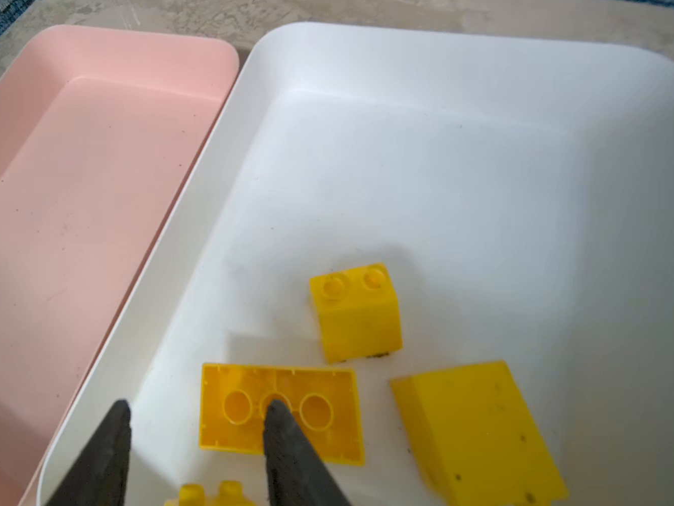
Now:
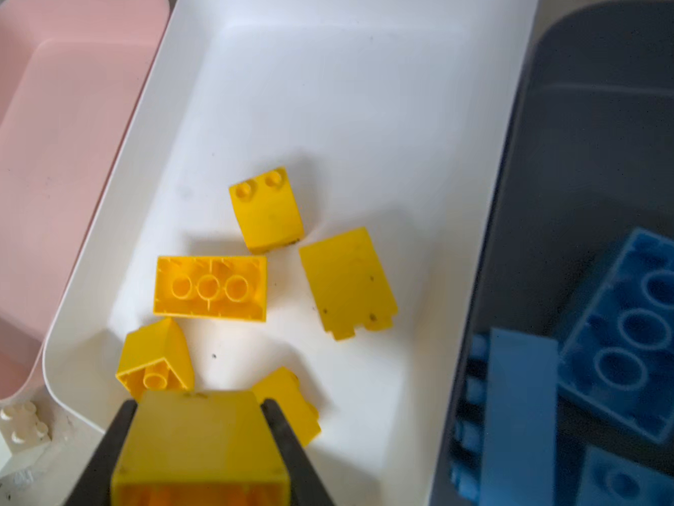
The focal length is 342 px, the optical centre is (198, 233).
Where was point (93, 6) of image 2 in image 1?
[143, 49]
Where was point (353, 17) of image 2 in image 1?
[439, 103]
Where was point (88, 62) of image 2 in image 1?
[125, 105]
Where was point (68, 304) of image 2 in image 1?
[82, 405]
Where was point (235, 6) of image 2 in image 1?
[304, 72]
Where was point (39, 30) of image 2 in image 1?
[74, 65]
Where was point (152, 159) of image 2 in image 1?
[200, 225]
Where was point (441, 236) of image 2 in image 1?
[580, 377]
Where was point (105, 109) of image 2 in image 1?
[142, 158]
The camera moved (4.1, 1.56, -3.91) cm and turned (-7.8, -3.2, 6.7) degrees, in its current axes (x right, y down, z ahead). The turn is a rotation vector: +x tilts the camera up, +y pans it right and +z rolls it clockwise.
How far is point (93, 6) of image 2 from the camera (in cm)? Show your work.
Same point in image 1: (143, 49)
Lens distortion: small, but non-square pixels can throw off triangulation
Depth ≈ 27.1 cm
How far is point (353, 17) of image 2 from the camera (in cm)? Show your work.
Same point in image 1: (439, 103)
Lens distortion: small, but non-square pixels can throw off triangulation
Depth ≈ 21.4 cm
